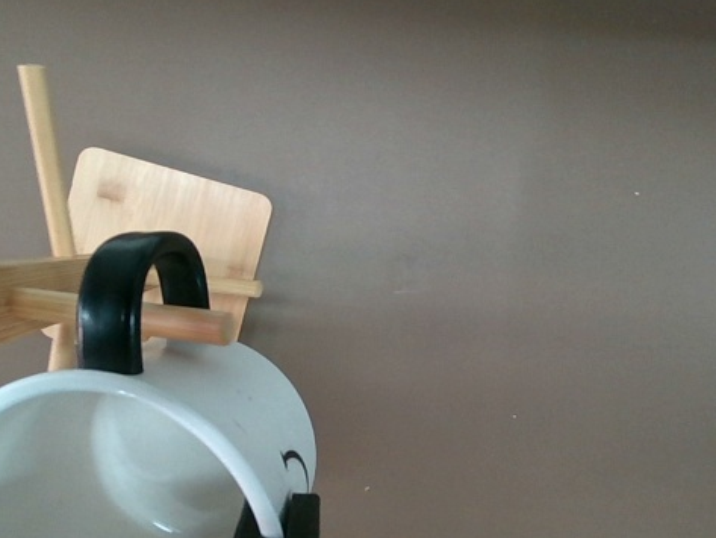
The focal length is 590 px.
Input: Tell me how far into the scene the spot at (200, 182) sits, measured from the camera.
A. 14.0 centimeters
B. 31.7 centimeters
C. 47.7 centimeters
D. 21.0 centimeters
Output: C.
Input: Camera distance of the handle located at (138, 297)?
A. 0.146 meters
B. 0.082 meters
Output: A.
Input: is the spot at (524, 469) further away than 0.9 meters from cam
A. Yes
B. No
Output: B.
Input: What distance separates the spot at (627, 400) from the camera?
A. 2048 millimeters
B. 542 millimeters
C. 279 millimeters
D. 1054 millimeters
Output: B.
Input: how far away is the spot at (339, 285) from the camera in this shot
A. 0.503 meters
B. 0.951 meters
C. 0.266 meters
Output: A.
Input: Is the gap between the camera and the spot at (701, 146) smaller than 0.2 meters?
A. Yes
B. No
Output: B.
